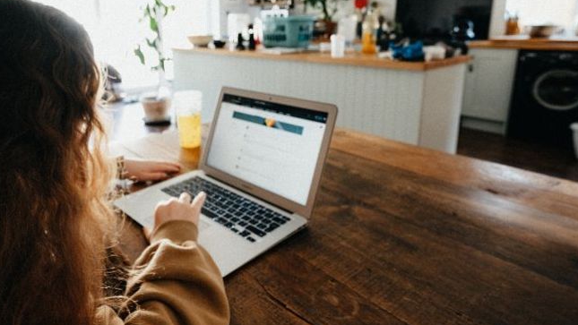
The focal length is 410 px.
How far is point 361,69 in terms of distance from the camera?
8.38ft

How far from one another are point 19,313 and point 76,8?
6.16 meters

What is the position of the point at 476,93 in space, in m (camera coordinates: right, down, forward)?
(1.80, -0.69, 4.39)

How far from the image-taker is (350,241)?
770mm

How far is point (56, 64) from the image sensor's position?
0.44 meters

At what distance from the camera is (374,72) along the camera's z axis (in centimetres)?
251

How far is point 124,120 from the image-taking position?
13.3 feet

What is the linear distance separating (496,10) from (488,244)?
467 cm

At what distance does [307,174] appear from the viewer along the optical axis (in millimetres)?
844

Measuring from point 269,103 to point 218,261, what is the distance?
0.42 m

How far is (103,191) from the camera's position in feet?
1.87

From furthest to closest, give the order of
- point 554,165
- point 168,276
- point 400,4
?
point 400,4 > point 554,165 > point 168,276

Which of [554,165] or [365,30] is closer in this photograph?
[365,30]

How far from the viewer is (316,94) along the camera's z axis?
112 inches

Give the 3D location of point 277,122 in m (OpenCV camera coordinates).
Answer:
(-0.03, -0.09, 0.92)

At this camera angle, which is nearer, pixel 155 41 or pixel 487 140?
pixel 155 41

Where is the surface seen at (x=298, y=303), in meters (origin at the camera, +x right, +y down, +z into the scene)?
(0.01, 0.20, 0.60)

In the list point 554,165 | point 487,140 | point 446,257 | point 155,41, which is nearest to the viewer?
point 446,257

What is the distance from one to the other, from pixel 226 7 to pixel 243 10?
39 cm

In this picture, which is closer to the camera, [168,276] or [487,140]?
[168,276]

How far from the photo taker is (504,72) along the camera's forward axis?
416cm

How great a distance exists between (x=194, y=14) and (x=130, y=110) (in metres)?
3.02

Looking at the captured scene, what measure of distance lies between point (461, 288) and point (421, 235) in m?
0.15
